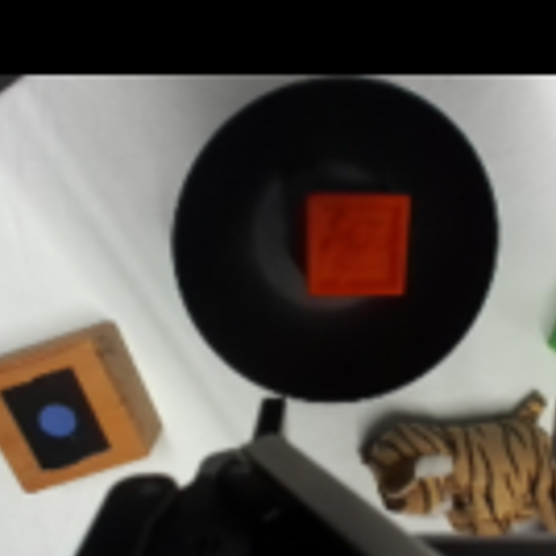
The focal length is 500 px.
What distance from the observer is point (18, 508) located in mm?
368

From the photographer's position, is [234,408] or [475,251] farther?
[234,408]

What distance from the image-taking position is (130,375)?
0.335m

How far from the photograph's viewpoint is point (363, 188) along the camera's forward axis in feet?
1.046

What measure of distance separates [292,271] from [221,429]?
0.413 feet

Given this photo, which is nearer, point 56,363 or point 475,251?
point 475,251

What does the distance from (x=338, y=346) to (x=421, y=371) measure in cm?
6.1

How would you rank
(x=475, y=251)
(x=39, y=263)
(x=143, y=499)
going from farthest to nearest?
(x=39, y=263), (x=475, y=251), (x=143, y=499)

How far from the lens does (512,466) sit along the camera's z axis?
29.5 cm

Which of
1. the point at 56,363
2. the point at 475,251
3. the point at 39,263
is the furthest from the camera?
the point at 39,263

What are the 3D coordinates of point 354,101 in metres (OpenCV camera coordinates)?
(0.040, -0.090, 0.268)

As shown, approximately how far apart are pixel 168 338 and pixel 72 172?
11.6 centimetres

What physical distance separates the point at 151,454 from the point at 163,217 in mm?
169

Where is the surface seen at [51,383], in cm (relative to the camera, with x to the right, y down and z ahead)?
(-13.6, 6.5, 31.1)

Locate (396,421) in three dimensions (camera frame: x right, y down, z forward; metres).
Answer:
(0.085, 0.103, 0.348)

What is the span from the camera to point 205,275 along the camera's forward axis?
290 millimetres

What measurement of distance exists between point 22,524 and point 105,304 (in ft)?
0.607

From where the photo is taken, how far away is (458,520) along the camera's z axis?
31.9cm

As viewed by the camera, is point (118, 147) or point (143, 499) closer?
point (143, 499)

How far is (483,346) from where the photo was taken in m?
0.336

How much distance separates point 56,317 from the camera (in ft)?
1.123

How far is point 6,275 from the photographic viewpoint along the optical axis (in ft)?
1.110

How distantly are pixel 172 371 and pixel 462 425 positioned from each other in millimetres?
211
